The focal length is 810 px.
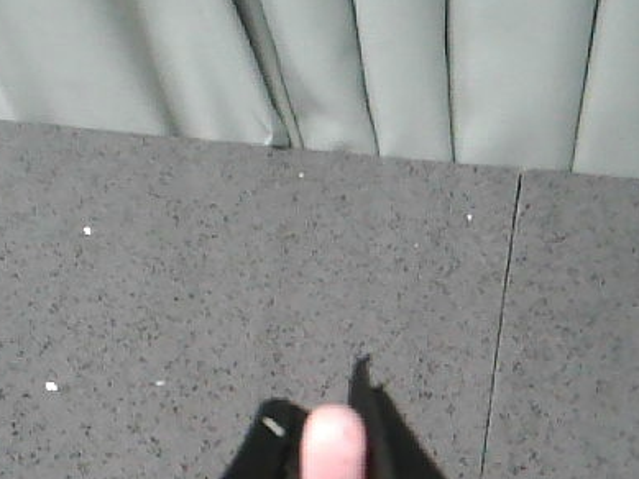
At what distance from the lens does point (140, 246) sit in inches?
18.48

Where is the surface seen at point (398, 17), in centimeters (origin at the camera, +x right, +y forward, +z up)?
(4.4, 45.1, 12.4)

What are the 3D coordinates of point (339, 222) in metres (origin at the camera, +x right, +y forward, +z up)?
(0.012, 0.474, 0.010)

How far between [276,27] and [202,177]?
0.108 meters

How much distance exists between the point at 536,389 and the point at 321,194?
18.4cm

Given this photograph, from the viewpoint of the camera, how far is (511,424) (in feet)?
1.181

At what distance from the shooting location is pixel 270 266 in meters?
0.450

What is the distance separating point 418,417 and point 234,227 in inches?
6.74

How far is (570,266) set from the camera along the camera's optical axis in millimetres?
434

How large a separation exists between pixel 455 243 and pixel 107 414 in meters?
0.207

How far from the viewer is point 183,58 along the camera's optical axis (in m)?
0.525

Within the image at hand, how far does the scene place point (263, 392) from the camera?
38.2cm

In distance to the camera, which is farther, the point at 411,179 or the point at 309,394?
the point at 411,179

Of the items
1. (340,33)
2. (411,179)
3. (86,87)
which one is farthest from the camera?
(86,87)

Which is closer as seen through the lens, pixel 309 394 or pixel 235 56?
pixel 309 394

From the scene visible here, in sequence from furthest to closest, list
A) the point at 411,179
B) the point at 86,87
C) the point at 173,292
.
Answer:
the point at 86,87
the point at 411,179
the point at 173,292

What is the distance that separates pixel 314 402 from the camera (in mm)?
375

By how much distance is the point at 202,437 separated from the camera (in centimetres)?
36.5

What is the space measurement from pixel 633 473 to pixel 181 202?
294 millimetres

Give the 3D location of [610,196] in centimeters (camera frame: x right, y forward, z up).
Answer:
(16.9, 47.5, 2.5)

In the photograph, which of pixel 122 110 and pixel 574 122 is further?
pixel 122 110

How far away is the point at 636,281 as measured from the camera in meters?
0.422

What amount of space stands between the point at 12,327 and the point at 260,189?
16.6 centimetres
